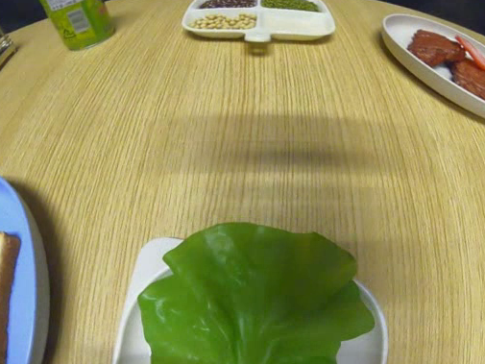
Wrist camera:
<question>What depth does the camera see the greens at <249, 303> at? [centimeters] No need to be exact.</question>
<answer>13 centimetres</answer>
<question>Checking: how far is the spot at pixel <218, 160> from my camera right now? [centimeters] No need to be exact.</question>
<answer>21 centimetres</answer>
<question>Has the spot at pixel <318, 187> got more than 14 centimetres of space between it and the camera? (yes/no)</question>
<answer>yes</answer>
